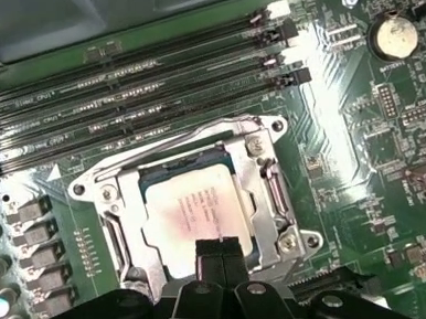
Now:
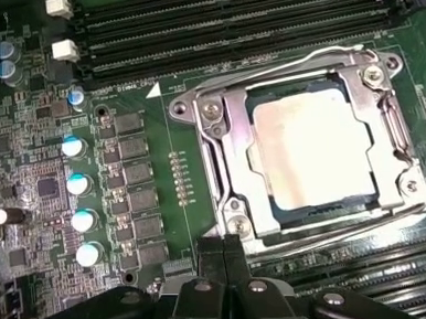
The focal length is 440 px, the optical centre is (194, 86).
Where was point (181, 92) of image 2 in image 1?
[80, 172]
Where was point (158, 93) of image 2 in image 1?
[58, 175]
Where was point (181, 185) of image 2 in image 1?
[87, 259]
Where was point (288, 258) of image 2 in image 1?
hidden
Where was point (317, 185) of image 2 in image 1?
hidden
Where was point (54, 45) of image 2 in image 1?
out of view
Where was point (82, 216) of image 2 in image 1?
out of view
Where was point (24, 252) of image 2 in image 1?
out of view
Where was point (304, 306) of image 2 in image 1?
on the gripper
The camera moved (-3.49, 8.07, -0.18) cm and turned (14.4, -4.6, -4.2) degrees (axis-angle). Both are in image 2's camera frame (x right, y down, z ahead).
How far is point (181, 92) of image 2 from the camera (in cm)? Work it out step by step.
Same point in image 1: (80, 172)
Lens distortion: small
Without the rotation = (80, 172) rotated by (-14.4, 4.6, 4.2) degrees = (99, 284)
Disparity in y = 284 - 92 = 192 px
Pixels from centre = 284 - 86 = 198 px
Depth = (focal length * move down - pixels from centre * move ahead) / disparity = (440 * 8.07 - 198 * (-0.18)) / 192 = (3550.8 - (-35.64)) / 192 = 3586.44 / 192 = 18.7 cm
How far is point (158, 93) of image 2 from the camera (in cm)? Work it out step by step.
Same point in image 1: (58, 175)
Lens distortion: small
Without the rotation = (58, 175) rotated by (-14.4, 4.6, 4.2) degrees = (76, 285)
Disparity in y = 285 - 93 = 192 px
Pixels from centre = 285 - 86 = 199 px
Depth = (focal length * move down - pixels from centre * move ahead) / disparity = (440 * 8.07 - 199 * (-0.18)) / 192 = (3550.8 - (-35.82)) / 192 = 3586.62 / 192 = 18.7 cm
